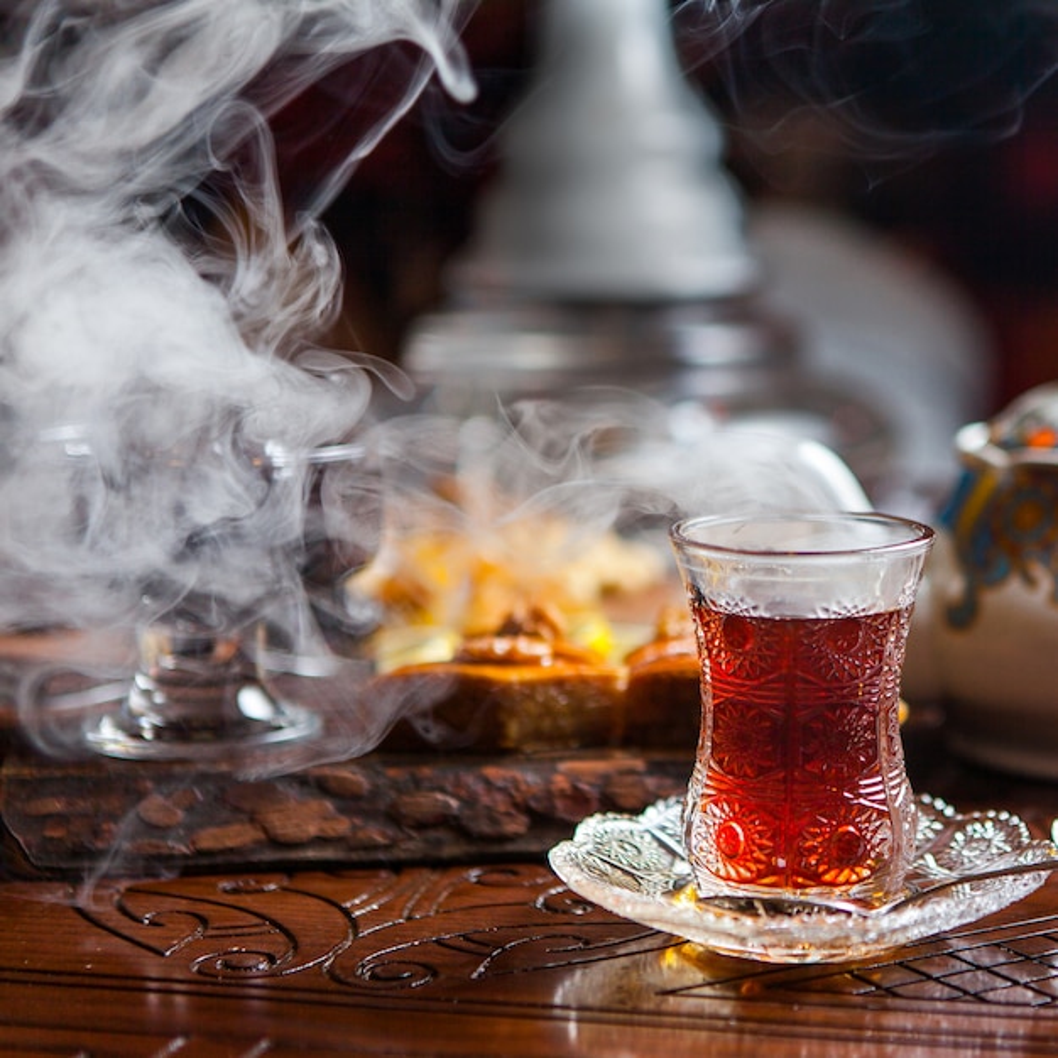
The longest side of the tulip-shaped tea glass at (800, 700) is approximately 0.089 m.
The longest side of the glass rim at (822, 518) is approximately 0.063 m.
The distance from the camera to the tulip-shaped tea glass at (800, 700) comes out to 0.581 m.
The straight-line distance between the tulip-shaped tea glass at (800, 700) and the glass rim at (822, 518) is 0.053 m.
